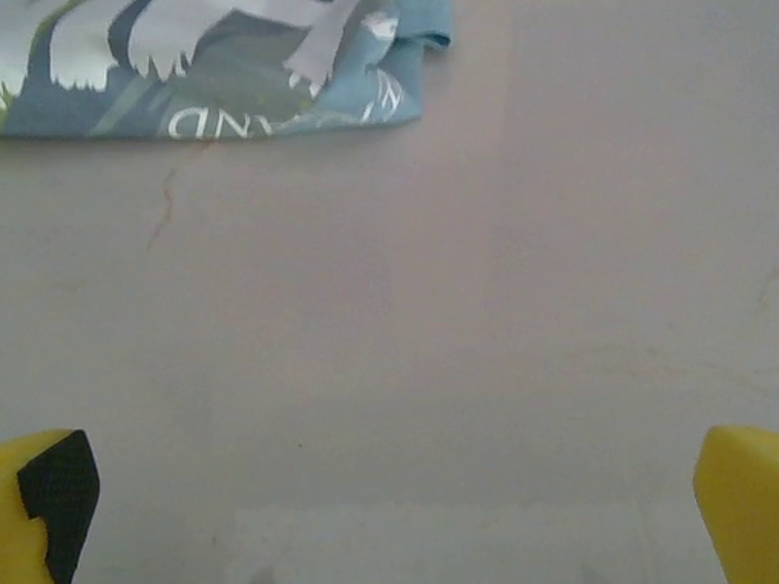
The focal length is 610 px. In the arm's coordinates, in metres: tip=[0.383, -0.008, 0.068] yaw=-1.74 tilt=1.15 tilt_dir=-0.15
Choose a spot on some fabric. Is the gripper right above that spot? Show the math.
Fabric: pixel (124, 2)
Where the gripper would land: (406, 542)
Error right in the image: about -0.084 m
Error up in the image: about 0.148 m
Image right, in the arm's axes = (cos(yaw), sin(yaw)) = (cos(-1.74), sin(-1.74)) = (-0.168, -0.986)
Image up, in the arm's axes = (-sin(yaw), cos(yaw)) = (0.986, -0.168)
Move = error right * image right + error up * image up = -0.084 * (-0.168, -0.986) + 0.148 * (0.986, -0.168) = (0.160, 0.058) m
New position = tip + move = (0.383, -0.008) + (0.160, 0.058) = (0.543, 0.050) m
Distance to move = sqrt(0.160^2 + 0.058^2) = 0.170 m
Lined up (within 0.02 m)? 0.170 >= 0.02, so no
